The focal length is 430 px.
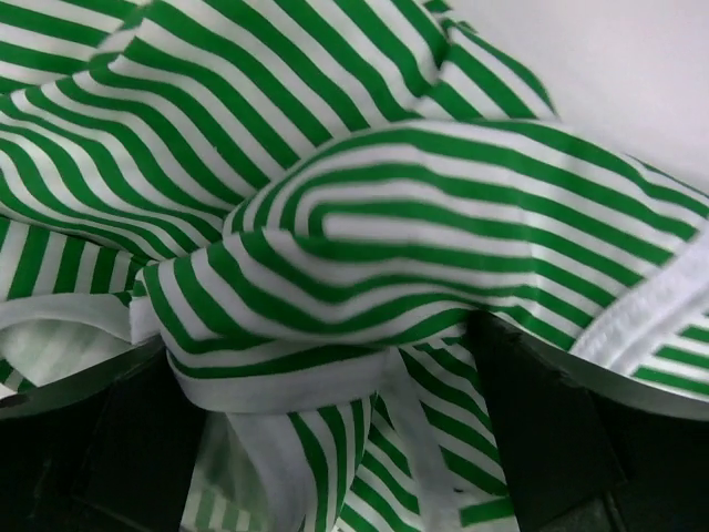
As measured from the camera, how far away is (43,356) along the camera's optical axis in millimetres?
136

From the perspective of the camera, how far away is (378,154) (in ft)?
0.389

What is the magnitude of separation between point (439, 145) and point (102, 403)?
10.3cm

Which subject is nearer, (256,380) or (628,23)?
(256,380)

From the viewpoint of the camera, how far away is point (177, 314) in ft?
0.355

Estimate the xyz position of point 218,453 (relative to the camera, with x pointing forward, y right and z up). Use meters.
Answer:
(0.128, -0.041, -0.055)

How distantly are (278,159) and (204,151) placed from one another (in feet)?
0.074

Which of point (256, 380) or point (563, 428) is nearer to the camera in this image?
point (563, 428)

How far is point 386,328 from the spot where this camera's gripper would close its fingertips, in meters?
0.029

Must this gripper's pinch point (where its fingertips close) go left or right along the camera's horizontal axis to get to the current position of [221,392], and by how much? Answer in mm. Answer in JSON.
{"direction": "left", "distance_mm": 33}

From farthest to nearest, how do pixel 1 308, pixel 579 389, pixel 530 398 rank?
pixel 1 308, pixel 530 398, pixel 579 389

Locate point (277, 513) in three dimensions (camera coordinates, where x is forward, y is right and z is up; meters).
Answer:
(0.108, -0.020, -0.061)

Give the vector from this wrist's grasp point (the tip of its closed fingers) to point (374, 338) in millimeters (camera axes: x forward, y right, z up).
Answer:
(-28, 7, 0)

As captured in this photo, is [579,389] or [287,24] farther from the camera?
[287,24]

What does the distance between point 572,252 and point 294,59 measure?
0.105 m

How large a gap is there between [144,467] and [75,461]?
0.026 metres

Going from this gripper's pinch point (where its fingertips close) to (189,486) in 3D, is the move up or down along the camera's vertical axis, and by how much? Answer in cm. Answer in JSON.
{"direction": "down", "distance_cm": 4.8}

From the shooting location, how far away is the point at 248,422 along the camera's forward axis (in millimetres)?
112

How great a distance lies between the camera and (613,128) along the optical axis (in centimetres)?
14.5

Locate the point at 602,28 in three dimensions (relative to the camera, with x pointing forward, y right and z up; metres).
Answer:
(0.140, 0.081, 0.079)

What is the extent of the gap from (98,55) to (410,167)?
10.1 centimetres

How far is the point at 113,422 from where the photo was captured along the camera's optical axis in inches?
3.28

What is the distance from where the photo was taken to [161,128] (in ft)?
0.421

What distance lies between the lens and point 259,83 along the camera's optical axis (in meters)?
0.124

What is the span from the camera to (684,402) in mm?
76

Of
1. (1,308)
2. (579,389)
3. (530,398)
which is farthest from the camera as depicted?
(1,308)
